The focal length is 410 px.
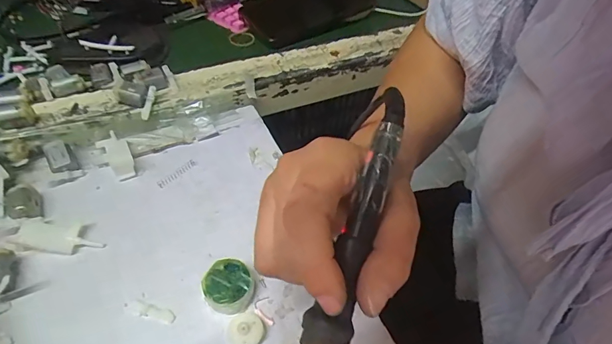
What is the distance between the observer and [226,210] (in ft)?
1.071

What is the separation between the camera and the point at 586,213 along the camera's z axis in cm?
17.9

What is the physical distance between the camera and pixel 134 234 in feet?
1.001

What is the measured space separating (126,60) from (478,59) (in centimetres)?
33.5

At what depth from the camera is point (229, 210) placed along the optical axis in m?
0.327

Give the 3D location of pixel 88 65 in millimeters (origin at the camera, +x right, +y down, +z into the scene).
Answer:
(-220, -108, 416)

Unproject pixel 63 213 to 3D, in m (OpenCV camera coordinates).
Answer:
(-0.185, 0.032, 0.313)

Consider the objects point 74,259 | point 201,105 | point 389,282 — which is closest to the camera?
point 389,282

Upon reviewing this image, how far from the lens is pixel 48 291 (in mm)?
276

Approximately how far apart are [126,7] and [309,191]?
17.84 inches

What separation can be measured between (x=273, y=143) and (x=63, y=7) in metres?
0.346

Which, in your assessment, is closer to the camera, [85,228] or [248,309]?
[248,309]

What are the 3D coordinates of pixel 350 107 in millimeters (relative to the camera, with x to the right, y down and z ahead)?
(56, -79, 510)

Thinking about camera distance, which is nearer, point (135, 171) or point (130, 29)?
point (135, 171)

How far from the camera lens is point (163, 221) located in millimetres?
316

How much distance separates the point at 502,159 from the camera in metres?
0.253

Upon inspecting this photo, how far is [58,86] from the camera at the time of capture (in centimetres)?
37.8

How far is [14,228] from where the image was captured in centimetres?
29.7

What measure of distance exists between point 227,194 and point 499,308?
22.2 centimetres

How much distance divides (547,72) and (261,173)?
22.2cm

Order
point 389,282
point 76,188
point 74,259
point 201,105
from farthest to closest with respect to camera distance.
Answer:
point 201,105 → point 76,188 → point 74,259 → point 389,282

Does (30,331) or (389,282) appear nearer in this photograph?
(389,282)

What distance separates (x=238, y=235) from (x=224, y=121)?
0.128 m
